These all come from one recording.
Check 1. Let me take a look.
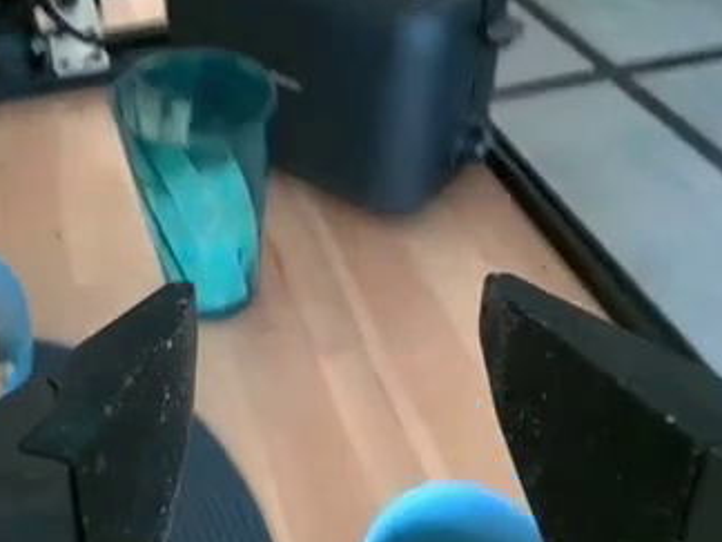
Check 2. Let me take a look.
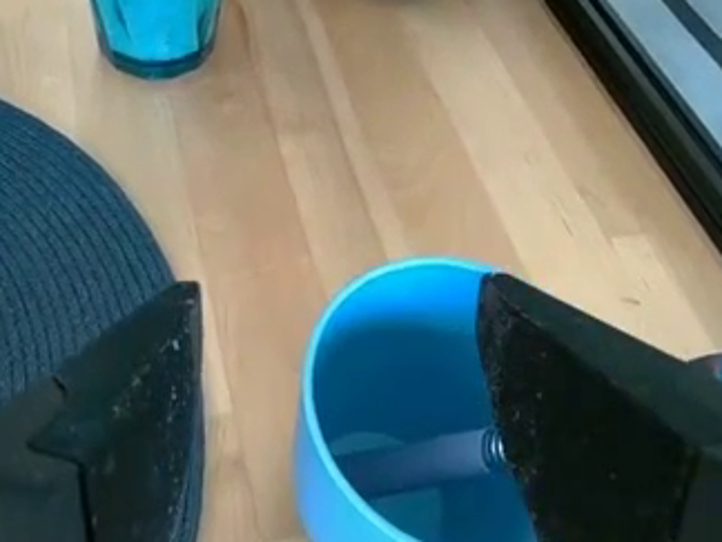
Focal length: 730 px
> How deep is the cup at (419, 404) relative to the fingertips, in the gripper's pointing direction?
Approx. 10.7 centimetres
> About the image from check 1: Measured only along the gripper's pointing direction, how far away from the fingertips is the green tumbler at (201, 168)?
Approx. 26.2 centimetres
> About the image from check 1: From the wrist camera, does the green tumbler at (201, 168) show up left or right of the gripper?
Left
